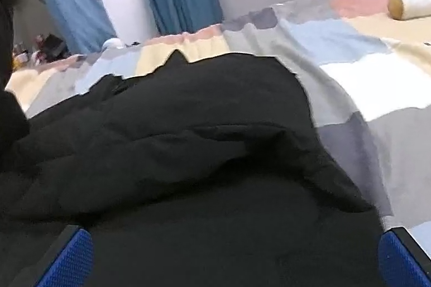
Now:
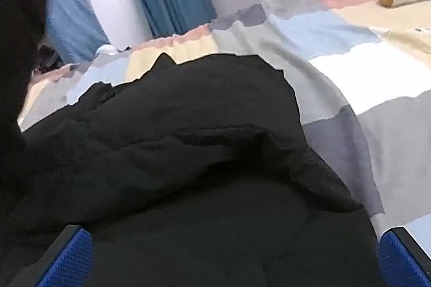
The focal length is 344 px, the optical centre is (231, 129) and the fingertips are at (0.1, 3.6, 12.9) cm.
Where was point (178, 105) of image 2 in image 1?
[195, 100]
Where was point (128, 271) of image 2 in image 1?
[141, 261]
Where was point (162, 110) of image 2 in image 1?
[179, 104]
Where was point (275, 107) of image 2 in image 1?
[292, 107]
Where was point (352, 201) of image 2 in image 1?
[363, 202]
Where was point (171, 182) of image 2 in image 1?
[187, 176]
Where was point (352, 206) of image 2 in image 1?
[363, 207]
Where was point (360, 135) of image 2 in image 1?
[370, 142]
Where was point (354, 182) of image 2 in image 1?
[365, 185]
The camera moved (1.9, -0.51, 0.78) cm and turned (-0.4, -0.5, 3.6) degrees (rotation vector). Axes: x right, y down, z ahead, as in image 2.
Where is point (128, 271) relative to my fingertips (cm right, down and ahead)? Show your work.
In image 1: (141, 261)
Lens distortion: too large to triangulate
Depth: about 26.3 cm
Right of the camera: about -8.7 cm
Down from the camera: about 11.9 cm
From the fingertips = (right, down, depth) - fingertips = (-8.7, 11.9, 26.3) - (0.1, 3.6, 12.9) = (-8.8, 8.3, 13.4) cm
Would closing now pinch that exact spot? no
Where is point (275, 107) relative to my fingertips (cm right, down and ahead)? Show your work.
In image 1: (292, 107)
Lens distortion: small
With the camera's turn undone = (292, 107) rotated by (0.4, 0.5, -3.6) degrees = (294, 101)
Parallax in x = 294 - 275 = 19 px
Pixels from centre = 294 - 231 = 63 px
Depth = (focal length * move right - pixels from centre * move ahead) / parallax = (344 * 1.9 - 63 * 0.78) / 19 = (653.6 - 49.14) / 19 = 604.46 / 19 = 31.8 cm
Right of the camera = (x - centre x) * depth / focal length = (275 - 231) * 31.8 / 344 = 4.1 cm
Down from the camera = (y - centre y) * depth / focal length = (107 - 129) * 31.8 / 344 = -2.0 cm
From the fingertips = (right, down, depth) - fingertips = (4.1, -2.0, 31.8) - (0.1, 3.6, 12.9) = (4.0, -5.6, 18.9) cm
Would closing now pinch that exact spot? no
